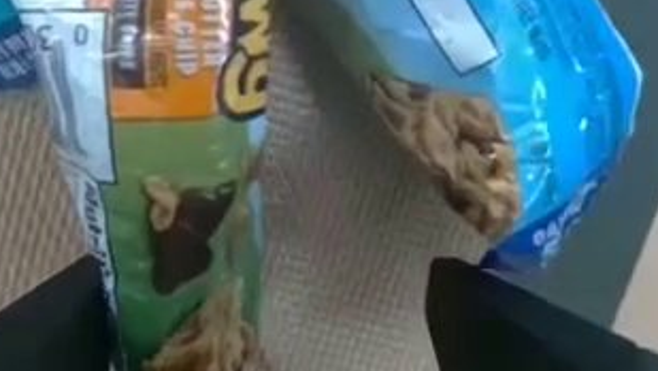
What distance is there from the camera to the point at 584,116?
0.305 feet

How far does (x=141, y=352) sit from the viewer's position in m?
0.087

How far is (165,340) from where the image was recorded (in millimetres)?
87

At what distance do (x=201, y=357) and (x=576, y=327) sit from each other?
4.6cm

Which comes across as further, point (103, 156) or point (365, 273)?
point (365, 273)

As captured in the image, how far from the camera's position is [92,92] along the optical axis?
0.073m

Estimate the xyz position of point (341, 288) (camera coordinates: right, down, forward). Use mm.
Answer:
(2, 18, 125)

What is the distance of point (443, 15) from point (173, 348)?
0.174ft

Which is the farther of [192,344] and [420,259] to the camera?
[420,259]

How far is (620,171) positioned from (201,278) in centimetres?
8.5

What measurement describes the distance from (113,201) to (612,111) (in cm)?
6.4

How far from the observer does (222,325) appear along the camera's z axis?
89 millimetres

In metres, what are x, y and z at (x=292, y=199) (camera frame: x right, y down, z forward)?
(-0.007, 0.002, 0.120)

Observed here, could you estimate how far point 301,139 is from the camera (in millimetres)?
118

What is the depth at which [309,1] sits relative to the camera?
0.316 feet

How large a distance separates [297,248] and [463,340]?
3.4 centimetres

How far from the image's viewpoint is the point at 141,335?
0.282 ft

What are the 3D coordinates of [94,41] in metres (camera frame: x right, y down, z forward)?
(-0.025, -0.016, 0.072)

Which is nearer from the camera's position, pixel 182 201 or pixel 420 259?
pixel 182 201

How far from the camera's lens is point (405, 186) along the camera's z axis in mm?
124
